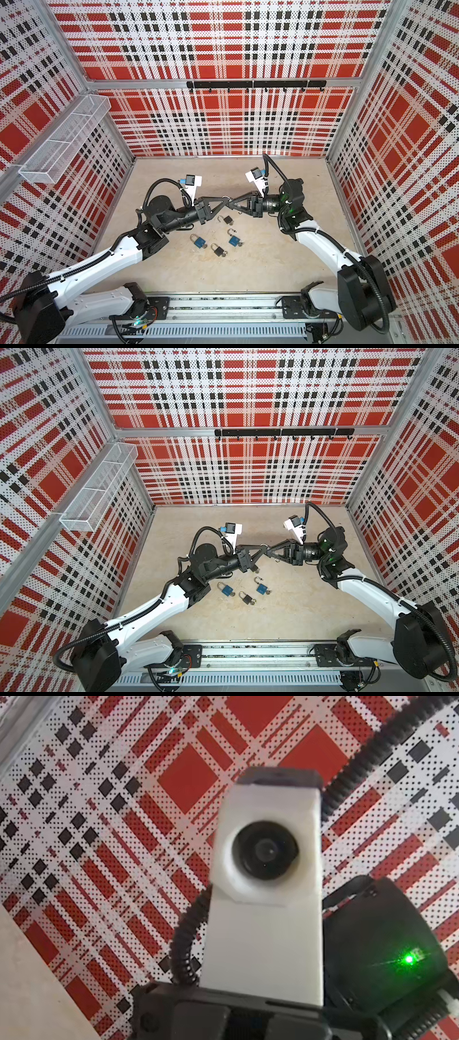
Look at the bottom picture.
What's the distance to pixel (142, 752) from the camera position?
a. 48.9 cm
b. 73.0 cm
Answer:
b.
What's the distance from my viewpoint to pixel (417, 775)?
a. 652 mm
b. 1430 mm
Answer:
a.
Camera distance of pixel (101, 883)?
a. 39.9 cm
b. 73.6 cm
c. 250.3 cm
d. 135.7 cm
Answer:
b.
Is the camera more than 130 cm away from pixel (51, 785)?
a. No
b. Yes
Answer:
a.
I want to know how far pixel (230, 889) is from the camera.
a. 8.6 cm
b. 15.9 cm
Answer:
b.
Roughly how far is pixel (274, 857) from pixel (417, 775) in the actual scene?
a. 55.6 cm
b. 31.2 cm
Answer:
a.
